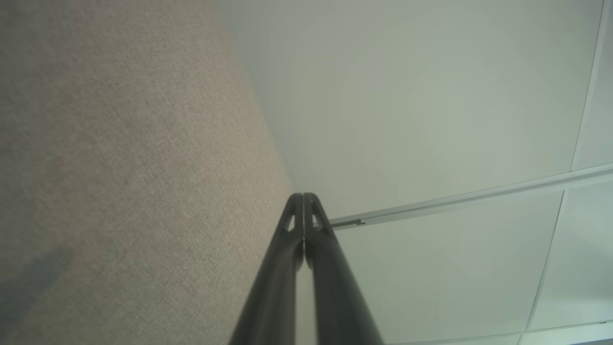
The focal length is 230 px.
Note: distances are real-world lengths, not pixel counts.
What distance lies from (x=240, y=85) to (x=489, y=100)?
0.750 meters

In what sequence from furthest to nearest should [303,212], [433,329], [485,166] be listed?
[433,329] > [485,166] > [303,212]

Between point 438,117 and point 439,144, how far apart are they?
0.094 m

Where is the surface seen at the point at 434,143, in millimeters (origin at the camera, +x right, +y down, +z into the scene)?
(433, -134, 788)

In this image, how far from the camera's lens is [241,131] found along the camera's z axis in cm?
32.8

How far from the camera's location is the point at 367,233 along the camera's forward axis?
1002 millimetres

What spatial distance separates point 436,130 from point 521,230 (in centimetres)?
61.2

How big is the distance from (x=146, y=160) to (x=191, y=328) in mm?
137

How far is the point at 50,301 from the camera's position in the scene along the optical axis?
0.365 ft

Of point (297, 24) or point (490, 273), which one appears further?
point (490, 273)

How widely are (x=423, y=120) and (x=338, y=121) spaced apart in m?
0.273

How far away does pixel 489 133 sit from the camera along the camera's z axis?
2.476 ft

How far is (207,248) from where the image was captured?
21.4cm

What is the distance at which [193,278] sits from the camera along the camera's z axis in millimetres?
195

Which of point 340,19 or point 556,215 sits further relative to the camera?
point 556,215

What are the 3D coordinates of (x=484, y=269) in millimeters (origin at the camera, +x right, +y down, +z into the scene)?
(816, 394, 1051)

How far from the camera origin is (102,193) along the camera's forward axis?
0.465ft

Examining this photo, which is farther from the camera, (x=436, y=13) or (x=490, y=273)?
(x=490, y=273)

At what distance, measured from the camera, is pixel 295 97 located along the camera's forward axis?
2.444 ft

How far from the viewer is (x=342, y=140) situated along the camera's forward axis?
0.805 meters

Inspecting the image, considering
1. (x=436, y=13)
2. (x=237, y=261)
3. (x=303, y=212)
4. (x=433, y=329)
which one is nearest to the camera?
(x=303, y=212)

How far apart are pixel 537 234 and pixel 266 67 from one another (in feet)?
4.060

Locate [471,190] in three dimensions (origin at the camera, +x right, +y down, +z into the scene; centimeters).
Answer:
(62.0, 2.7, 86.7)
